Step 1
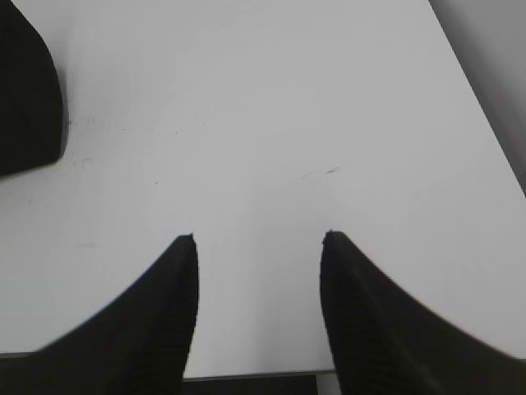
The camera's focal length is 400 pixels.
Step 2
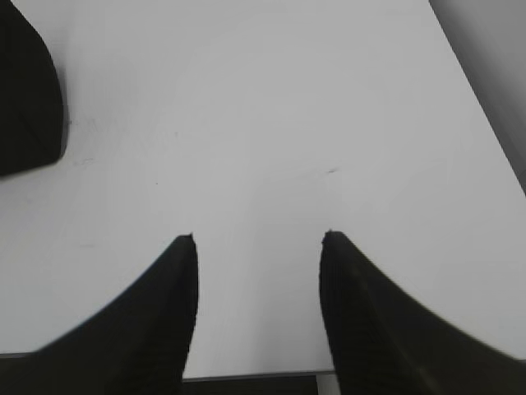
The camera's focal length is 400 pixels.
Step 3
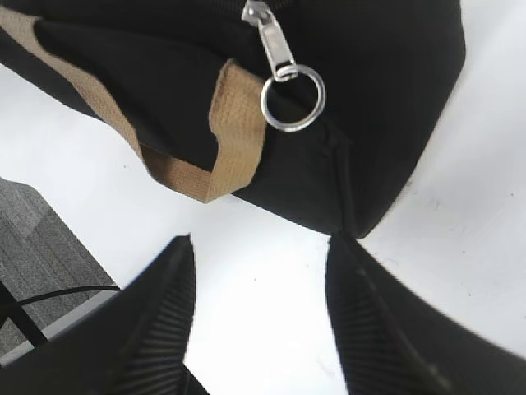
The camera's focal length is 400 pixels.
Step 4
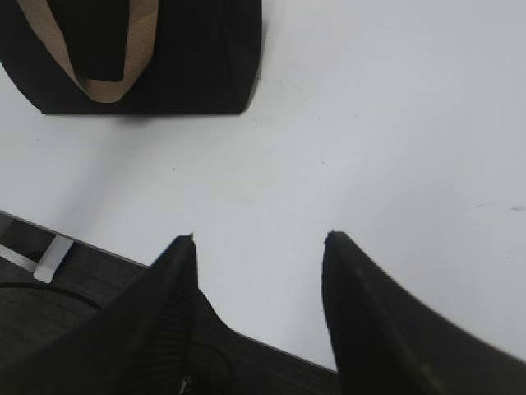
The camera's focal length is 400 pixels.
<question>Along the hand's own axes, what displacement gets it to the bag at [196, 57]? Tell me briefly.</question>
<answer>2.1 in left, 1.0 in up and 11.3 in forward from the fingertips.</answer>
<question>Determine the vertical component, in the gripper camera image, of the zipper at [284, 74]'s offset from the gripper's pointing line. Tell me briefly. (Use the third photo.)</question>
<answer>Go 1.8 in up.</answer>
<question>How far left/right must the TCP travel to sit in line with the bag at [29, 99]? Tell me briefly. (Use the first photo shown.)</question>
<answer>Best guess: 8.0 in left.</answer>
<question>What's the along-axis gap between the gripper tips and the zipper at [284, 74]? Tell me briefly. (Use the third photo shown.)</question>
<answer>The zipper at [284, 74] is 2.4 in ahead.</answer>
